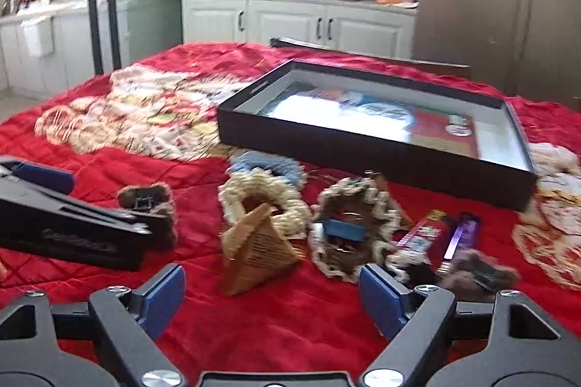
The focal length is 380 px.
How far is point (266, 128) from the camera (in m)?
0.370
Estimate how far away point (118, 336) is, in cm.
6.8
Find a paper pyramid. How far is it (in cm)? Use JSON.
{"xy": [257, 253], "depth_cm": 22.2}
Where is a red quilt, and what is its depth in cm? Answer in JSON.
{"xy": [303, 322], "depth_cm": 20.5}
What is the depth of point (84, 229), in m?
0.151
